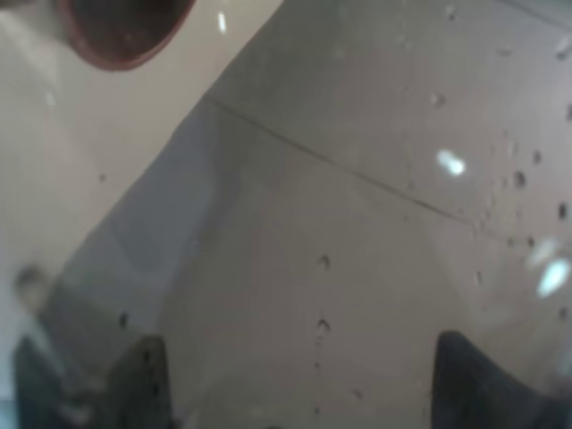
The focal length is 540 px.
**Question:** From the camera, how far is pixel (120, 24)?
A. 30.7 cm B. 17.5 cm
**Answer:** B

